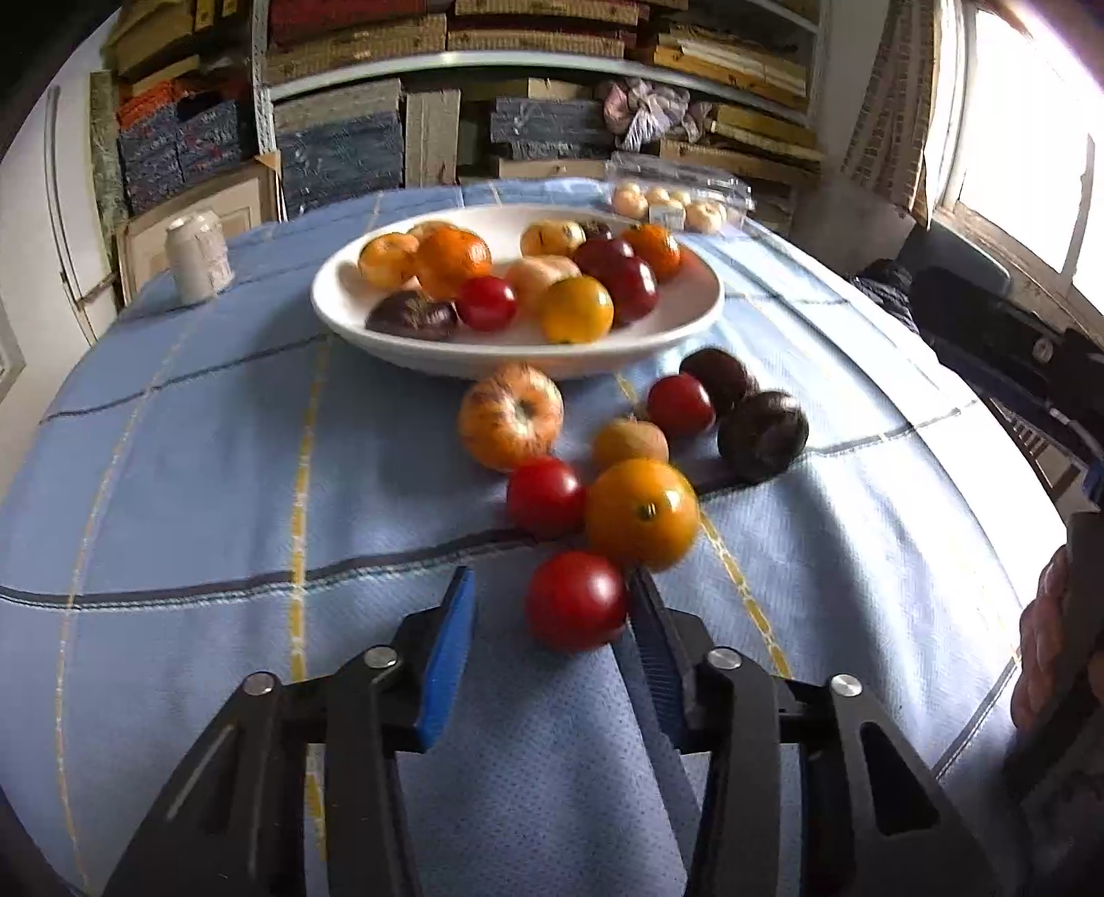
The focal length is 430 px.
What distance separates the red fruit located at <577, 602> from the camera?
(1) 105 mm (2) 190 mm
(1) 105 mm
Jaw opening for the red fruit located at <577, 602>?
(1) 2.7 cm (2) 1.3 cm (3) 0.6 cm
(1) 2.7 cm
